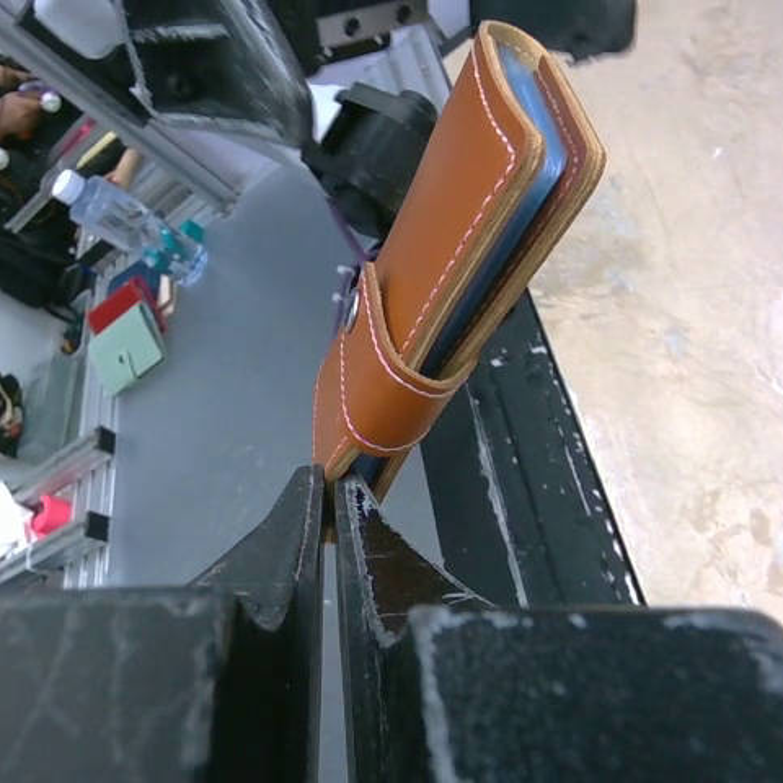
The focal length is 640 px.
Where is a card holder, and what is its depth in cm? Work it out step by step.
Location: (377, 400)
Endpoints: (361, 473), (557, 66)
Span in pixels = √((557 - 361)² + (473 - 66)²) = 452 px
Actual span ≈ 8.0 cm
Distance from the camera = focal length · actual span / span in pixels = 640 · 8.0 / 452 = 11.3 cm
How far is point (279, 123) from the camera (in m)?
0.15
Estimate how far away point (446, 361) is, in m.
0.11
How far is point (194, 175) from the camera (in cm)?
75.6
